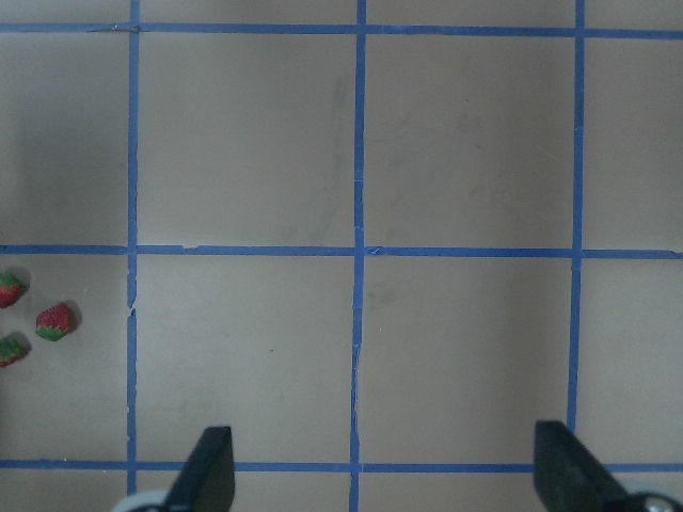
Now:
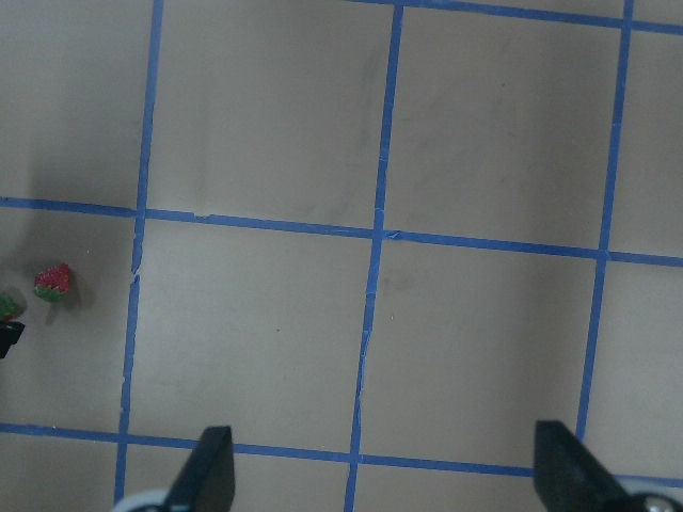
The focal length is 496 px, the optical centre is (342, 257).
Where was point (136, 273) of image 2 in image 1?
[132, 307]
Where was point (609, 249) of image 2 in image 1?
[583, 247]
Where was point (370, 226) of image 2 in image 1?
[352, 244]
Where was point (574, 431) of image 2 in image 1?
[568, 427]
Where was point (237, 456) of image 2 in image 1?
[241, 473]
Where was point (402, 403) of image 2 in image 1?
[397, 412]
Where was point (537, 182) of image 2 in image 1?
[507, 190]
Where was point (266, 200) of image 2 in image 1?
[250, 227]
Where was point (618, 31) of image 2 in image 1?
[572, 40]
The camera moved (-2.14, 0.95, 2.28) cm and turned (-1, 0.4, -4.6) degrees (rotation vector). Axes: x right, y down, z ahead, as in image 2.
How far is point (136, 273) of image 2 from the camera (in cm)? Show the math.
Match in image 1: (132, 307)
Lens distortion: small
With the camera's turn undone = (132, 307) rotated by (1, -0.4, 4.6) degrees = (125, 281)
Shift in x = 125 − 136 = -11 px
Pixels from centre = 125 − 342 = -217 px
Depth = (focal length × move right − pixels from centre × move ahead) ÷ shift = (496 × (-2.14) − (-217) × 2.28) ÷ (-11) = (-1061.44 − (-494.76)) ÷ (-11) = -566.68 ÷ (-11) = 51.5 cm
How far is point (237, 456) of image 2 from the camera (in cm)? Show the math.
Match in image 1: (241, 473)
Lens distortion: small
With the camera's turn undone = (241, 473) rotated by (1, -0.4, 4.6) degrees = (222, 454)
Shift in x = 222 − 237 = -15 px
Pixels from centre = 222 − 342 = -120 px
Depth = (focal length × move right − pixels from centre × move ahead) ÷ shift = (496 × (-2.14) − (-120) × 2.28) ÷ (-15) = (-1061.44 − (-273.6)) ÷ (-15) = -787.84 ÷ (-15) = 52.5 cm
